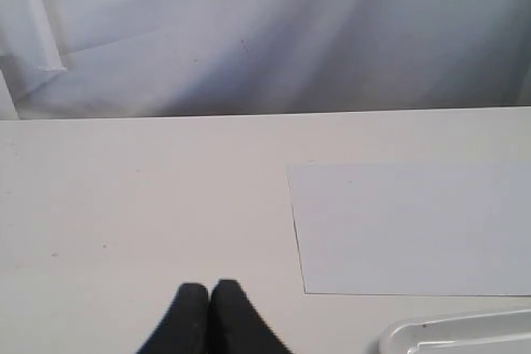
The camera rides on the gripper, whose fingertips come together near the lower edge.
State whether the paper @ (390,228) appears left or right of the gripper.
right
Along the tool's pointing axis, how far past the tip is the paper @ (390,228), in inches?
13.9
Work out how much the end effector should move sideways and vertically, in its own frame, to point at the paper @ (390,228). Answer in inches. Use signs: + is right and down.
(6.7, 5.0)
